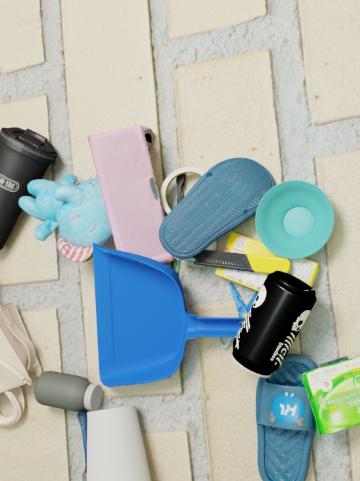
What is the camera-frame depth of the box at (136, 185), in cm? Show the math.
Edges: (131, 126), (156, 261)
Actual size across the line of sight ≈ 22.4 cm
Apparent size = √((156 − 131)² + (261 − 126)²) = 137 px
Focal length ≈ 610 px
Depth = focal length × actual size ÷ apparent size = 610 × 22.4 ÷ 137 = 99.7 cm
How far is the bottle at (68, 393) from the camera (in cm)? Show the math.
Edges: (34, 385), (103, 397)
Actual size across the line of sight ≈ 12.0 cm
Apparent size = √((103 − 34)² + (397 − 385)²) = 70 px
Depth = focal length × actual size ÷ apparent size = 610 × 12.0 ÷ 70 = 104.6 cm
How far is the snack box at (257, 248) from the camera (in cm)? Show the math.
Edges: (223, 250), (313, 283)
Actual size across the line of sight ≈ 15.4 cm
Apparent size = √((313 − 223)² + (283 − 250)²) = 96 px
Depth = focal length × actual size ÷ apparent size = 610 × 15.4 ÷ 96 = 97.9 cm
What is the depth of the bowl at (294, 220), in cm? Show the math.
Edges: (255, 220), (334, 220)
Actual size across the line of sight ≈ 12.5 cm
Apparent size = 334 − 255 = 79 px
Depth = focal length × actual size ÷ apparent size = 610 × 12.5 ÷ 79 = 96.5 cm
